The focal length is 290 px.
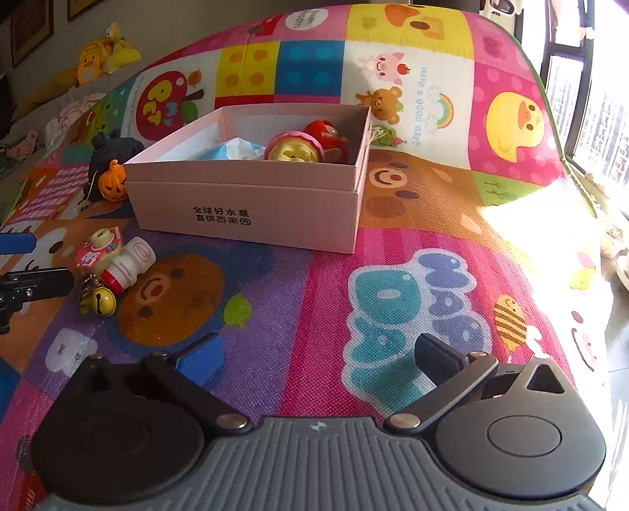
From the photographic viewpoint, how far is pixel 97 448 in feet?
0.122

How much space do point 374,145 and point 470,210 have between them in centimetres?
17.1

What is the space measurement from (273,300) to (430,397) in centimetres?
13.0

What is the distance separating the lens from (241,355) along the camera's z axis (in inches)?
5.99

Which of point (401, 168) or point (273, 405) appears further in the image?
point (401, 168)

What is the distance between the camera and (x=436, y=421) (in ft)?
0.187

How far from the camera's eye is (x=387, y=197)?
270mm

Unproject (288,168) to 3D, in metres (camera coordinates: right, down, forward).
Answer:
(-0.019, -0.061, 0.176)

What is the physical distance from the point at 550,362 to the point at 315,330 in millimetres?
123

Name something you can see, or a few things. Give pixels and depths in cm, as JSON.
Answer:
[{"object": "yellow jingle bell", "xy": [98, 301], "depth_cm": 15.8}]

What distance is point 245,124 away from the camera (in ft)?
1.124

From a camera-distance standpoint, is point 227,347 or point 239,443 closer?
point 239,443

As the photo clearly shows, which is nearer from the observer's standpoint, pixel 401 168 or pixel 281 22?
pixel 401 168

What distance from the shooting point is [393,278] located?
0.629ft

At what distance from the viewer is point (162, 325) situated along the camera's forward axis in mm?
165

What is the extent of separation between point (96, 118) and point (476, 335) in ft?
2.271

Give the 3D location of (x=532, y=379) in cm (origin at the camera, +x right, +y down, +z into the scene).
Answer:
(6.7, 3.6, 6.8)

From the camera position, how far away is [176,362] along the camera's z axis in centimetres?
8.9
